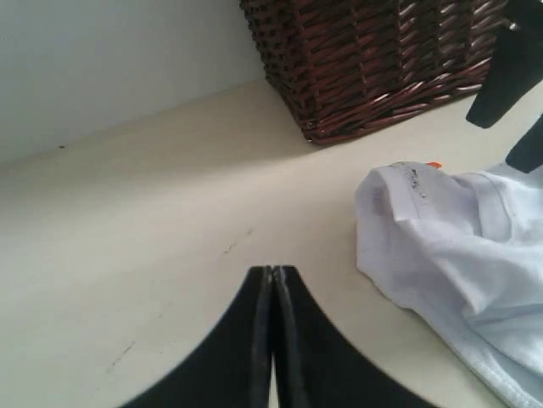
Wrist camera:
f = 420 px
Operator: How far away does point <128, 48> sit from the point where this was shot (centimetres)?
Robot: 59.2 cm
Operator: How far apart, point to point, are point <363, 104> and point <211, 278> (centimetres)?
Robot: 23.7 cm
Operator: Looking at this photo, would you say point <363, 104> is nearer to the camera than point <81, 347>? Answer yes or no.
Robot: no
